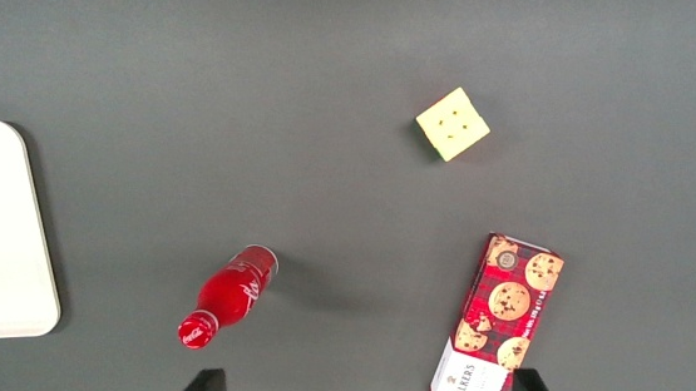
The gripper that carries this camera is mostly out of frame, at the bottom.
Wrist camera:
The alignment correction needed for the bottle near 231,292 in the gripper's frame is 15.2 centimetres left and 6.6 centimetres down.
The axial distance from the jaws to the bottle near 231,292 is 31.0 centimetres.
